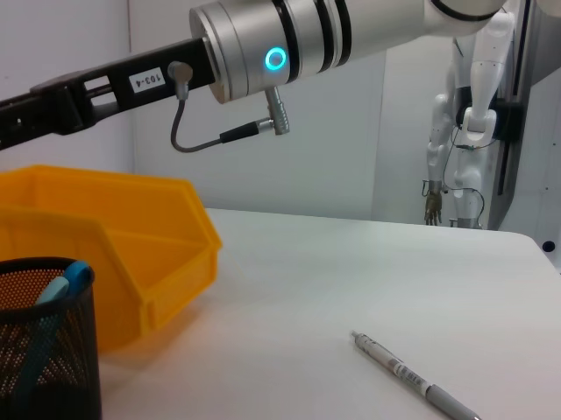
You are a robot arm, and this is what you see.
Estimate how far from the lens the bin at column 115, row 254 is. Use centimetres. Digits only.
39.6
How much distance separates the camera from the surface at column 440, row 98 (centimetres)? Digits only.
221.6
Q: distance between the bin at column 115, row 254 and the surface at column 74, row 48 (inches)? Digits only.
16.0
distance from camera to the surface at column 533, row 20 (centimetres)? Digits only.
177.3
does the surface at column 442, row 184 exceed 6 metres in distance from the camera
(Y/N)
N
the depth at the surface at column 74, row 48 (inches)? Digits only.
27.2
